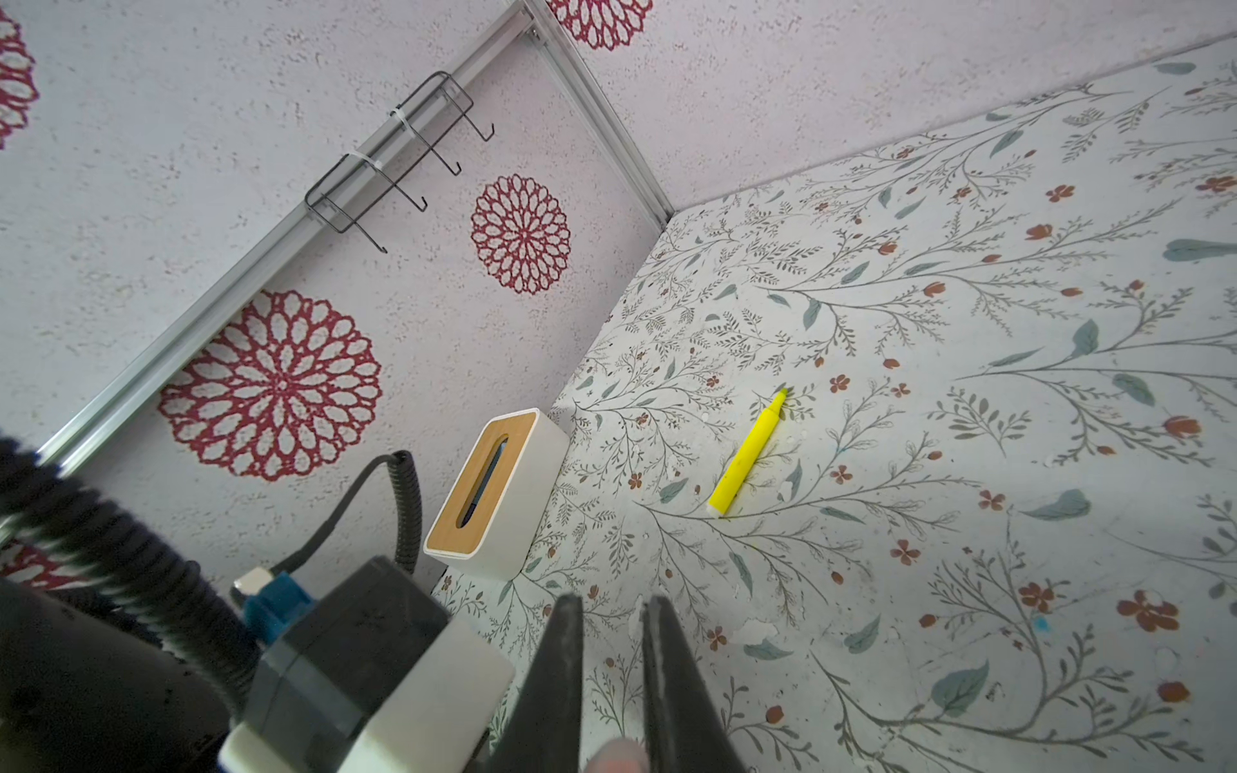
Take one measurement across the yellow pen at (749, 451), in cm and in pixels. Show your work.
True size ≈ 11.9 cm
Opposite edges: (713, 512), (786, 390)
Apparent size = sqrt((786 - 713)^2 + (512 - 390)^2) = 142 px
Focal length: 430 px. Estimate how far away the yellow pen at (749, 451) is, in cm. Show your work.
Distance from the camera = focal length * true size / apparent size = 430 * 11.9 / 142 = 36.0 cm
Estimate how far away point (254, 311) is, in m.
0.487
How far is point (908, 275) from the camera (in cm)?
37.9
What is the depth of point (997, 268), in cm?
33.2
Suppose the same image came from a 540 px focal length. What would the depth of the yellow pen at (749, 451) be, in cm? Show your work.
Distance from the camera = focal length * true size / apparent size = 540 * 11.9 / 142 = 45.3 cm
